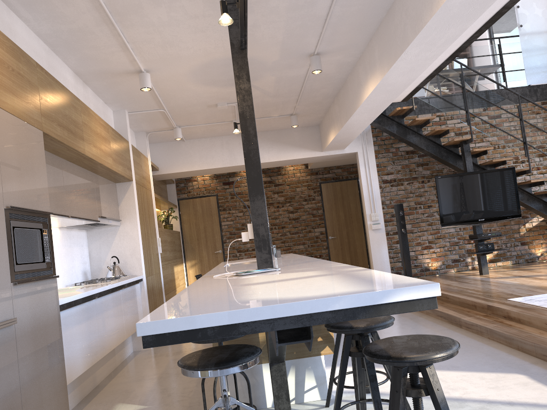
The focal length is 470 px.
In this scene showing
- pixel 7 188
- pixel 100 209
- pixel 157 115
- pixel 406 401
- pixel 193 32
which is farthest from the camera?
pixel 157 115

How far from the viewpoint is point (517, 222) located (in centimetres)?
785

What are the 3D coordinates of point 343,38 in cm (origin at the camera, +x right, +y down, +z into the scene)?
(66, -162, 442)

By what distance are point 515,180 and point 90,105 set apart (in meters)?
5.82

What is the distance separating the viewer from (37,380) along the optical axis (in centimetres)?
266

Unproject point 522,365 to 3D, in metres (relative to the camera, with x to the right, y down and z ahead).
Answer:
(1.73, 1.07, 3.30)

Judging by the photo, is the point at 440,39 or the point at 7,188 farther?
the point at 440,39

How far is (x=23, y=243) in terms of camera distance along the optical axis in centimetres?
270

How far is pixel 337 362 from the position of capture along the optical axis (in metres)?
3.96

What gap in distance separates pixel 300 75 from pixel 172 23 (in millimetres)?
1904

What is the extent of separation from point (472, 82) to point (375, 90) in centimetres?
308

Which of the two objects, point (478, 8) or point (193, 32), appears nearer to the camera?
point (478, 8)

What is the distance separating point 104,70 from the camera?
4.47m

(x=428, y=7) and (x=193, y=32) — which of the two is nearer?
(x=428, y=7)

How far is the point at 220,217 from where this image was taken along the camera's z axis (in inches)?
368

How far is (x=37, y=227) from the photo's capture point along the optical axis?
290cm

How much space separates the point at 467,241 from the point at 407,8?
517 cm

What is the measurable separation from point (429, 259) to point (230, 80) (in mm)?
4533

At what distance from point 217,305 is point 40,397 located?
1.88m

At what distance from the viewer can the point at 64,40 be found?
3782 millimetres

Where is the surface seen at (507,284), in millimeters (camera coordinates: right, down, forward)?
(2834, 878, 5731)

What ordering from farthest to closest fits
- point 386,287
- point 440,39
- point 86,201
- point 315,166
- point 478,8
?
point 315,166 > point 86,201 > point 440,39 > point 478,8 > point 386,287

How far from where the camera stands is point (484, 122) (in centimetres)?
693
